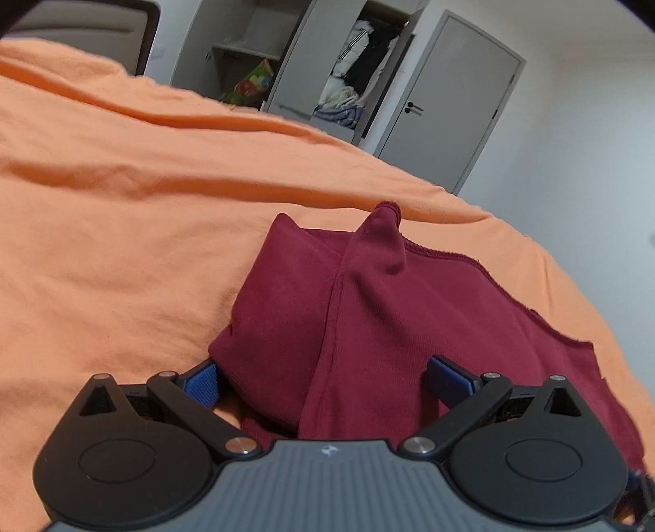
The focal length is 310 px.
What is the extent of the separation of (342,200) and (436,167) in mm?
2442

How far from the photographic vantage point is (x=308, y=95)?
213.8cm

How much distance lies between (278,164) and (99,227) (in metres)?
0.22

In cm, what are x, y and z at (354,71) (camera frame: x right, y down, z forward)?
(22.7, -172.4, 207.2)

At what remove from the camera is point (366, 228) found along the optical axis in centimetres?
21.6

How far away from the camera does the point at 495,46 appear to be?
165.4cm

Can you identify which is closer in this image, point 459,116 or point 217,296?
point 217,296

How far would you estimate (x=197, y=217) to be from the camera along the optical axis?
181mm

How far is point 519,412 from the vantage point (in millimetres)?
72

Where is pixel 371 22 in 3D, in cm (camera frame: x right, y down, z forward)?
(38.1, -219.7, 186.3)

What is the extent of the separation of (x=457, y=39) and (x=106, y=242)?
2.76 meters

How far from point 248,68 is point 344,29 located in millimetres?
1060

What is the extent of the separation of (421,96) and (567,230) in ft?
5.02

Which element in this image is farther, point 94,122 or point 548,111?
point 548,111

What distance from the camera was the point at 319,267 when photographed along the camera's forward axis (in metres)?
0.18

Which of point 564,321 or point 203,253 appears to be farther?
point 564,321

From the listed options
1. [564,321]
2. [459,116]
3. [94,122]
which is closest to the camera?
[94,122]

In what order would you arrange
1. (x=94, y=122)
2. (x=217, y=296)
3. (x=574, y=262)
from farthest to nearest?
(x=574, y=262), (x=94, y=122), (x=217, y=296)

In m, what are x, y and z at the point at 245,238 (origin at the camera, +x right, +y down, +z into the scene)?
(-0.053, -0.026, 0.189)

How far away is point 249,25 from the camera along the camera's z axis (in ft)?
7.04

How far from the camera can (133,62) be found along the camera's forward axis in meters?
1.09

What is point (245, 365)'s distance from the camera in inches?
4.47

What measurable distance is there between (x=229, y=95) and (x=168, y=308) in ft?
9.54
